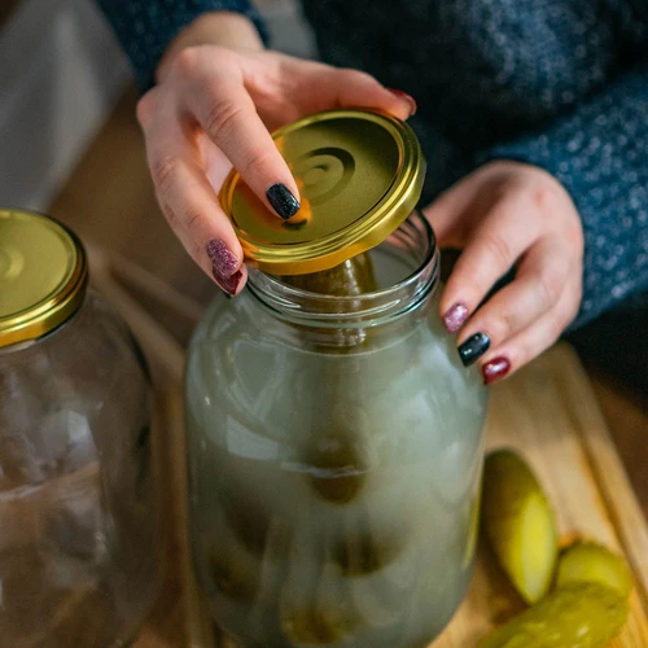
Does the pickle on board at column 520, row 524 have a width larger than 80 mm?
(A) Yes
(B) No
B
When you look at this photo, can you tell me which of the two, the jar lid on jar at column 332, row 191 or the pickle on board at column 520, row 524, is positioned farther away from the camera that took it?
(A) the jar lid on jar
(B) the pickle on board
B
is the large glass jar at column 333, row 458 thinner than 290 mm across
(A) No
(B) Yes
B
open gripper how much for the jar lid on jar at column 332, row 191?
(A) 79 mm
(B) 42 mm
A
